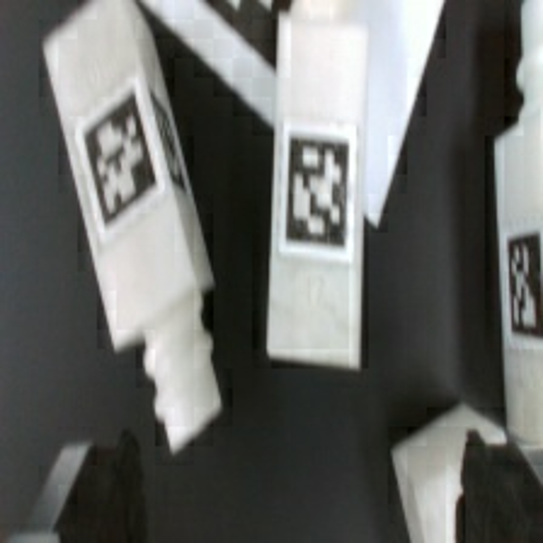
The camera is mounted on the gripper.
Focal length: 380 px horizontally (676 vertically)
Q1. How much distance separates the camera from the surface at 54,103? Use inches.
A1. 6.2 inches, roughly.

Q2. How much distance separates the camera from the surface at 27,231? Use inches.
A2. 6.3 inches, roughly.

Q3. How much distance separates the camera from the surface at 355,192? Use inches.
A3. 4.8 inches, roughly.

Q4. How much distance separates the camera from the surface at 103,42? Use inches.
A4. 5.0 inches, roughly.

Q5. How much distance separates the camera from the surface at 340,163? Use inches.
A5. 4.8 inches, roughly.

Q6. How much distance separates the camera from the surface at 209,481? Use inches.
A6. 6.2 inches, roughly.

